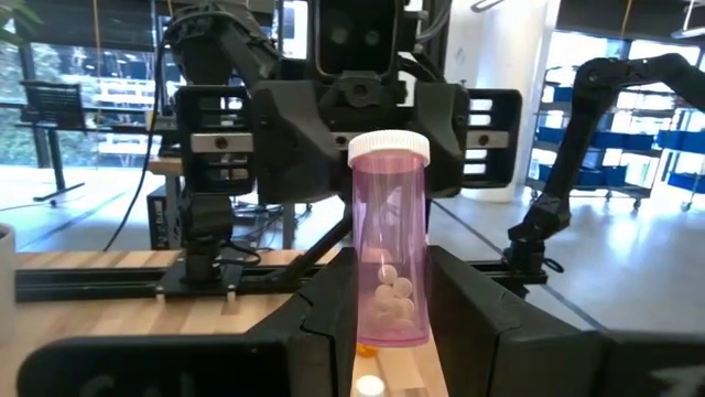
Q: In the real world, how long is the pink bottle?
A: 2.5 inches.
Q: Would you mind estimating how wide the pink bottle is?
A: 0.8 inches.
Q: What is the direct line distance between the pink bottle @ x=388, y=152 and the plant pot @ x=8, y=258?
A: 22.1 inches.
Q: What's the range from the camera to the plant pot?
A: 17.4 inches.
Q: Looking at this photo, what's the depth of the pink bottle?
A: 4.2 inches.
